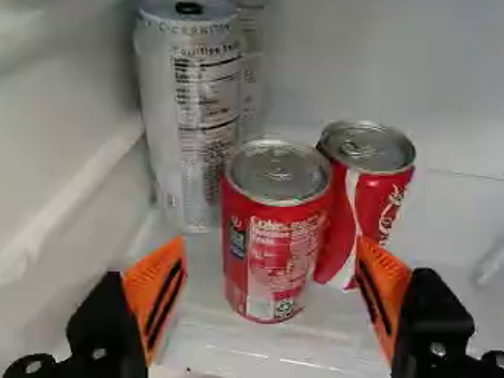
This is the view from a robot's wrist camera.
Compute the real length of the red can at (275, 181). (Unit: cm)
10.9 centimeters.
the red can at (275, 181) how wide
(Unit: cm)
5.4 centimeters.
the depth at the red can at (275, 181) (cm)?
18.6 centimeters.
